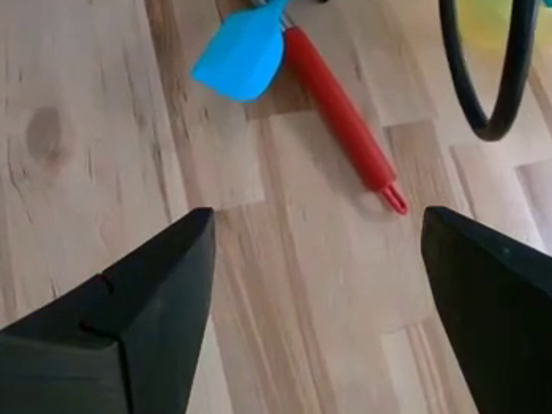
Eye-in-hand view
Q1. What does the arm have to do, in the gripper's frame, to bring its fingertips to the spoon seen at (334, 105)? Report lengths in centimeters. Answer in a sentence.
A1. Move the gripper 2.2 centimetres to the right, 3.4 centimetres down and 20.0 centimetres forward.

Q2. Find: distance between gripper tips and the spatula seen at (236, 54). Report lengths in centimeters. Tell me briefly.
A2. 18.3 centimetres from the fingertips.

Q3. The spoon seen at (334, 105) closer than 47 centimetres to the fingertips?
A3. Yes.

